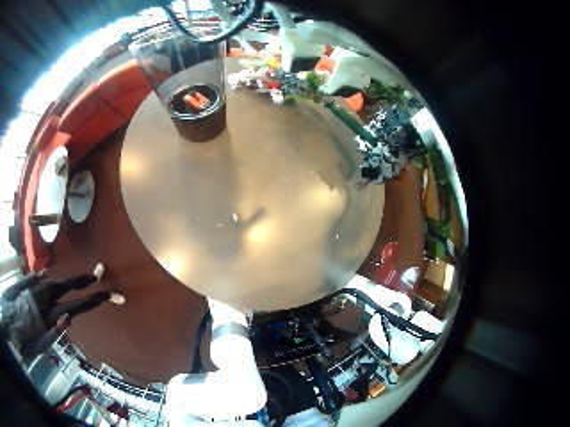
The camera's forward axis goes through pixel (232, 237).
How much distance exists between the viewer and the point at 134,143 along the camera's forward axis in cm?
24.9

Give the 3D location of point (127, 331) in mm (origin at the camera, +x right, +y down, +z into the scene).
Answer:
(-1256, 1152, 1111)

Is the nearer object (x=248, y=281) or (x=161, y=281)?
(x=248, y=281)

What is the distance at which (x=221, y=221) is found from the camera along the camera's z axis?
29.3 centimetres

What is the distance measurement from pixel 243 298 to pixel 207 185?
0.934ft

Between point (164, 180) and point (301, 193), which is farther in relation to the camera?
point (301, 193)

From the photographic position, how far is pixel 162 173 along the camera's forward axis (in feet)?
0.882

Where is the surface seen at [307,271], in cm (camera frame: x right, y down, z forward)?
(20.4, 9.3, 32.3)

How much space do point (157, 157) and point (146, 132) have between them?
0.306 feet

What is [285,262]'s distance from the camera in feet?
1.034

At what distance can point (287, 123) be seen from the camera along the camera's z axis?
0.266 metres

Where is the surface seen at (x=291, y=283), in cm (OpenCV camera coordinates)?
(15.9, 12.5, 32.5)

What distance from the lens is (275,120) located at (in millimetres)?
264

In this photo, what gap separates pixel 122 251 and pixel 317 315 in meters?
1.488

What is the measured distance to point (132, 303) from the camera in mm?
1070

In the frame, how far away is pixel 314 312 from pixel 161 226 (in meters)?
0.587

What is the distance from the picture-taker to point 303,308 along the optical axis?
1.339 ft

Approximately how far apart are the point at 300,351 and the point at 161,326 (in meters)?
1.366

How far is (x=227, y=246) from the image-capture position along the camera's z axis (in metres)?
0.301

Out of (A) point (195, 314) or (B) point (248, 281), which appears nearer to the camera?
(B) point (248, 281)

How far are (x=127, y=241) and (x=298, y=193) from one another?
131.5cm
